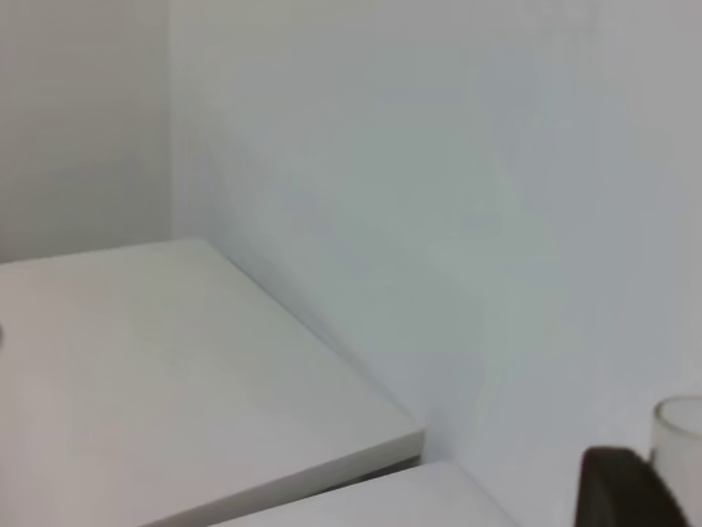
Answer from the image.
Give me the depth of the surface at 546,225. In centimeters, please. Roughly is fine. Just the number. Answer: 58
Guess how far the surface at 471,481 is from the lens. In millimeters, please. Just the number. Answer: 685
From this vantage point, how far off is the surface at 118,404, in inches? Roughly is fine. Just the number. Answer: 28
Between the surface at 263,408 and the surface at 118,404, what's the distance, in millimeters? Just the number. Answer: 129
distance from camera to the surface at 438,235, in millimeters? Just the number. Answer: 676
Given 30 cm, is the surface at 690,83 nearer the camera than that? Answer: no
